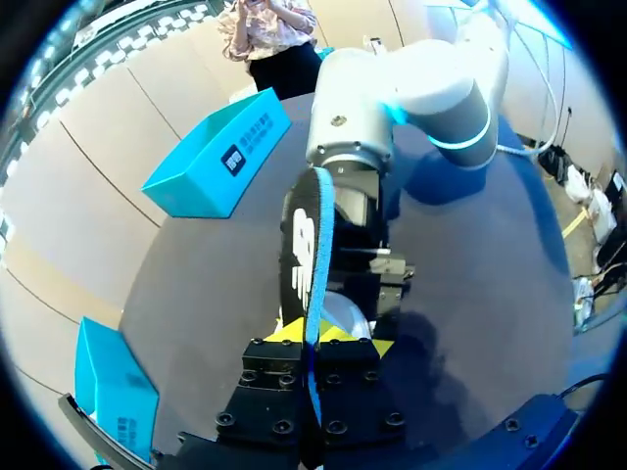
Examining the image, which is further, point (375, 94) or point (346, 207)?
point (375, 94)

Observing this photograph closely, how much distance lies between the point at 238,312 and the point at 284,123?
51.4cm

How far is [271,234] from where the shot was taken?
34.1 centimetres

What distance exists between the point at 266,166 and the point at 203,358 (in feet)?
1.395

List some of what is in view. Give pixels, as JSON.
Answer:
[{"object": "blue insole", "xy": [306, 246]}]

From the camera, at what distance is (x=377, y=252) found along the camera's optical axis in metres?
0.169

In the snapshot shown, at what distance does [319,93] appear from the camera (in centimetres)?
19.5

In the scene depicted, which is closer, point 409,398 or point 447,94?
point 447,94

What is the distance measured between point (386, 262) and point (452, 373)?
0.505 ft

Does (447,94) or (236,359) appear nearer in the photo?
(447,94)

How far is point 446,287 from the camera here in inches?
8.01

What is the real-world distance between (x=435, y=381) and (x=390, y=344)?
87mm

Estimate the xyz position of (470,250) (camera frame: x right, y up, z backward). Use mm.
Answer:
(206, -14, -211)

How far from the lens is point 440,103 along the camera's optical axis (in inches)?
5.06

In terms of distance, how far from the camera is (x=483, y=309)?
16.9cm

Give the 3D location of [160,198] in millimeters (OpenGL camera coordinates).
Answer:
(-396, 108, -427)

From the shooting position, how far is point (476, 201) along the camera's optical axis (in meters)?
0.239

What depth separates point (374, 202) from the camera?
0.505 ft
